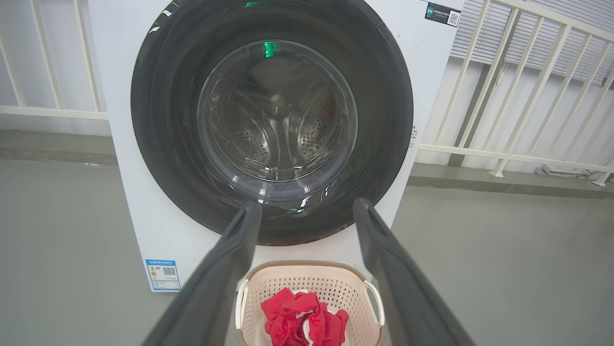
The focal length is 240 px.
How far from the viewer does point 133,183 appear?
44.3 cm

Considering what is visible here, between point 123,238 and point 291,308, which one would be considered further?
point 123,238

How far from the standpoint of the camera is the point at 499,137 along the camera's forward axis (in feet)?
4.700

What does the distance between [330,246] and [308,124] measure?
292mm

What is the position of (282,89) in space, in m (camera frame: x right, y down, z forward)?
(-0.048, -0.179, 0.438)

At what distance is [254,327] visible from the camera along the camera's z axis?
0.523 metres

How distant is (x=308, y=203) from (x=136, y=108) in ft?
1.143

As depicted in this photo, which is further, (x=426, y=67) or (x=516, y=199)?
(x=516, y=199)

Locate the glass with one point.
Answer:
(278,111)

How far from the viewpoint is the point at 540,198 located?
1598mm

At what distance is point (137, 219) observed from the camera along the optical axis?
18.96 inches

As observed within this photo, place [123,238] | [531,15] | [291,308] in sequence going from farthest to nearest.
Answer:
[531,15] > [123,238] > [291,308]

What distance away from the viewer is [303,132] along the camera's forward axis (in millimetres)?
488

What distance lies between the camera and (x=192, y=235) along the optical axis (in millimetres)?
518

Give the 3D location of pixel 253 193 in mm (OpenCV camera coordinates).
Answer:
(-115, 20, 496)

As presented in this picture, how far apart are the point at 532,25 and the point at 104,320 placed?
6.957ft

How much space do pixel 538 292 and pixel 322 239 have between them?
963 millimetres

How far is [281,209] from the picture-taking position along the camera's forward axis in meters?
0.498
